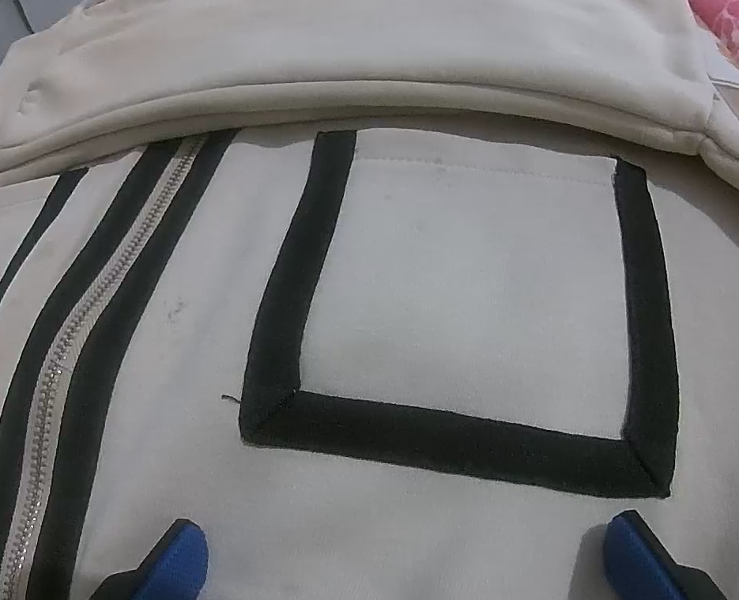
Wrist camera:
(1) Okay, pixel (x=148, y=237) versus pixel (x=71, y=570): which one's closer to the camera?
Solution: pixel (x=71, y=570)
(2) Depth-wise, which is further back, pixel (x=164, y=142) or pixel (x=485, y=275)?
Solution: pixel (x=164, y=142)
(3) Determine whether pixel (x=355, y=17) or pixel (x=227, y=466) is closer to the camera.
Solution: pixel (x=227, y=466)
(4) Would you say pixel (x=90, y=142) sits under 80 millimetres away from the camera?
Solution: No
